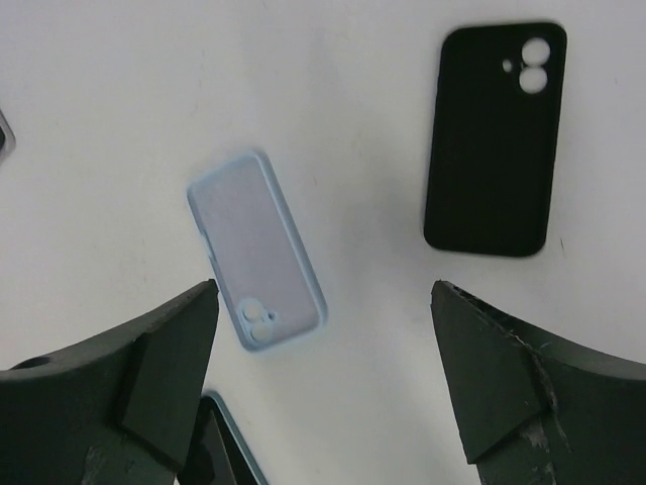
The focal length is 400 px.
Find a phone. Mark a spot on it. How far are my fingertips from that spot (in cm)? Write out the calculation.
Where the fingertips would meet: pixel (324, 290), depth ≈ 14.9 cm
Phone: pixel (501, 71), depth ≈ 26.2 cm
Forward = object depth − fingertip depth = 26.2 − 14.9 = 11.3 cm
Right of the fingertips ≈ 11.7 cm
Down from the fingertips ≈ -13.3 cm
Distance = √(forward² + right² + down²) = √(11.3² + 11.7² + (-13.3)²) = 21.0 cm
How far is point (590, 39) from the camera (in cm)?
24.9
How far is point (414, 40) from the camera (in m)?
0.284
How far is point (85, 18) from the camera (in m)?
0.380
